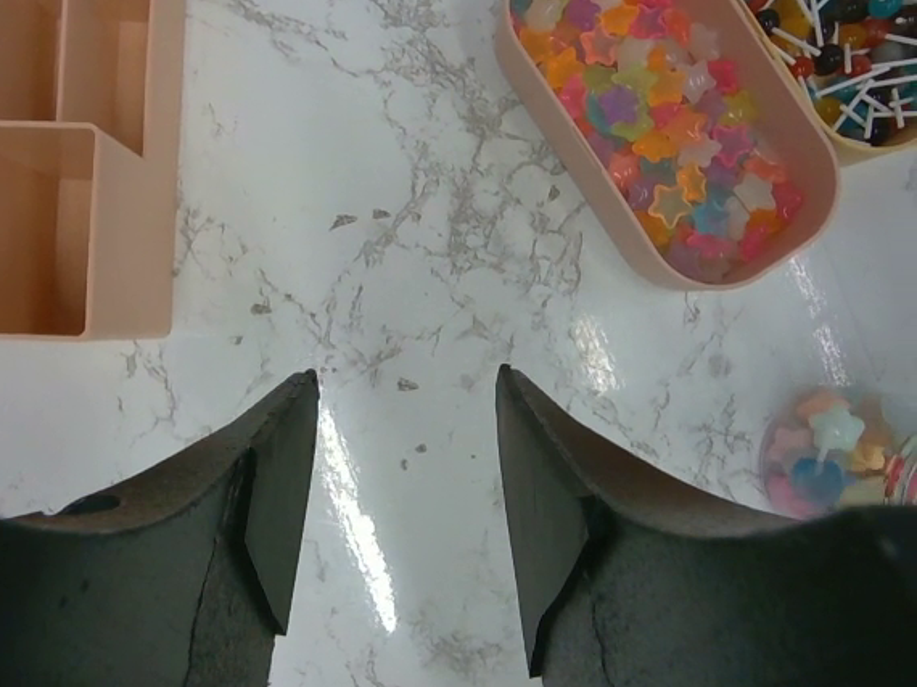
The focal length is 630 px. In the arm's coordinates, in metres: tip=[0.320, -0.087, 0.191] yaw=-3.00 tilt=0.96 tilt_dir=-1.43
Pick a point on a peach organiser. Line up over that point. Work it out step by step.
Peach organiser: at (34, 127)
Going straight down, the gripper lands at: (407, 373)
Offset right in the image ≈ -0.143 m
Offset up in the image ≈ 0.096 m
Image right, in the arm's axes = (cos(yaw), sin(yaw)) = (cos(-3.00), sin(-3.00)) = (-0.990, -0.141)
Image up, in the arm's axes = (-sin(yaw), cos(yaw)) = (0.141, -0.990)
Move = offset right × image right + offset up × image up = -0.143 × (-0.990, -0.141) + 0.096 × (0.141, -0.990) = (0.155, -0.075) m
Target = tip + move = (0.320, -0.087) + (0.155, -0.075) = (0.475, -0.162) m
Distance to move = √(0.155² + (-0.075)²) = 0.172 m
Lined up before the move (within 0.02 m)? 0.172 ≥ 0.02, so no
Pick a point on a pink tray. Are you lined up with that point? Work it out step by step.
Pink tray: at (702, 279)
Going straight down, the gripper lands at: (407, 373)
Offset right in the image ≈ 0.148 m
Offset up in the image ≈ 0.048 m
Image right, in the arm's axes = (cos(yaw), sin(yaw)) = (cos(-3.00), sin(-3.00)) = (-0.990, -0.141)
Image up, in the arm's axes = (-sin(yaw), cos(yaw)) = (0.141, -0.990)
Move = offset right × image right + offset up × image up = 0.148 × (-0.990, -0.141) + 0.048 × (0.141, -0.990) = (-0.140, -0.068) m
Target = tip + move = (0.320, -0.087) + (-0.140, -0.068) = (0.180, -0.155) m
Distance to move = √((-0.140)² + (-0.068)²) = 0.156 m
Lined up (within 0.02 m)? 0.156 ≥ 0.02, so no
